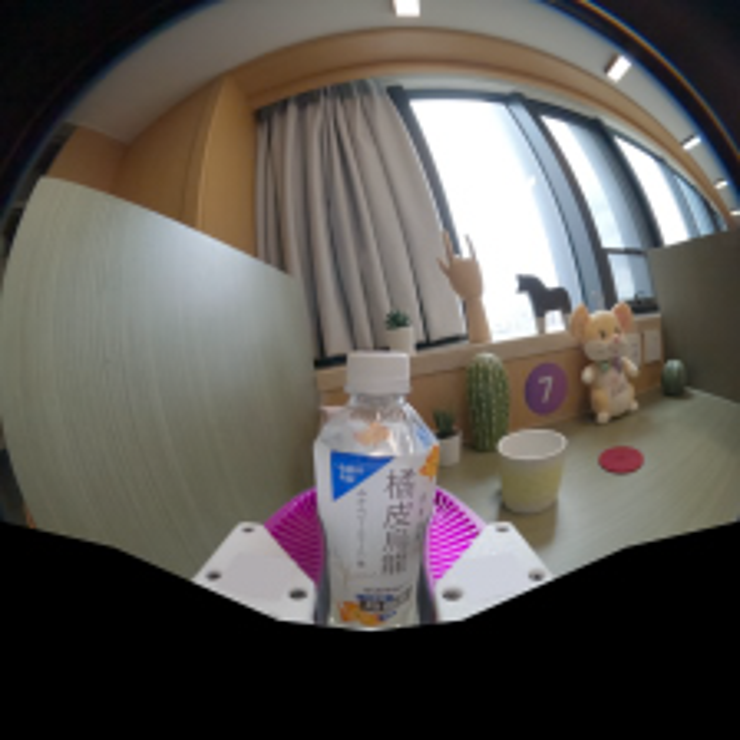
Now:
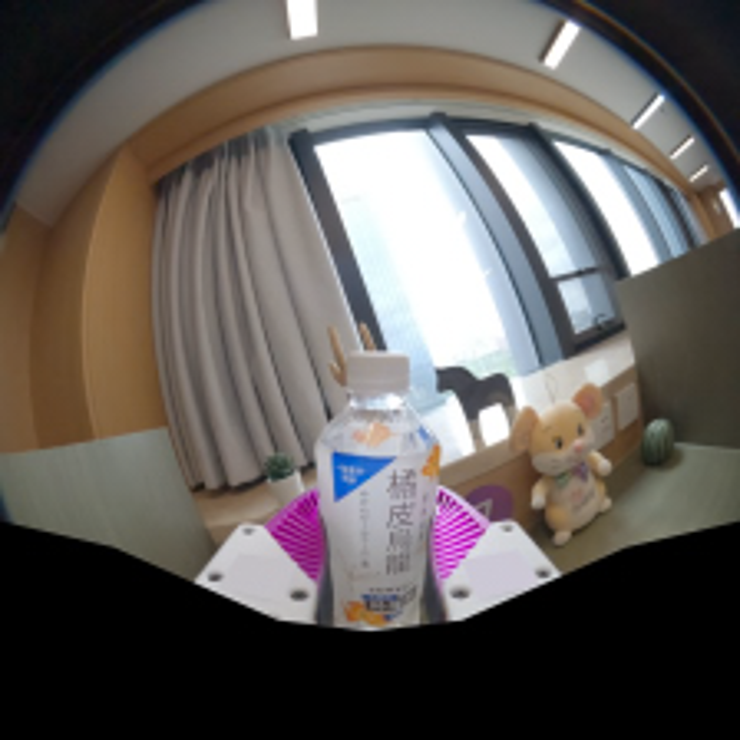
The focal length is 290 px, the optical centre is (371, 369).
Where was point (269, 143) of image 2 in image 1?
[372, 92]
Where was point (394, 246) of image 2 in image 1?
[476, 192]
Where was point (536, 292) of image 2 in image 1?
[590, 255]
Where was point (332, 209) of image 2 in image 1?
[427, 152]
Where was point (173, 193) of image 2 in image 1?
[277, 120]
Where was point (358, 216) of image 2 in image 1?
[447, 163]
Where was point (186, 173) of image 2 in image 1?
[290, 106]
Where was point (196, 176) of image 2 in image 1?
[300, 109]
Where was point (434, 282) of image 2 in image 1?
[507, 228]
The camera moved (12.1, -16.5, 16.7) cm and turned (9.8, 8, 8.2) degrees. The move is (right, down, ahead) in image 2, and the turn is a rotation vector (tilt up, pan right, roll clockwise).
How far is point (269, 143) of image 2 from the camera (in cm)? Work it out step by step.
Same point in image 1: (372, 92)
Lens distortion: too large to triangulate
Depth by eye ~ 86.0 cm
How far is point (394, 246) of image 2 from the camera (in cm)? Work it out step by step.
Same point in image 1: (476, 192)
Lens distortion: too large to triangulate
Depth by eye ~ 109.4 cm
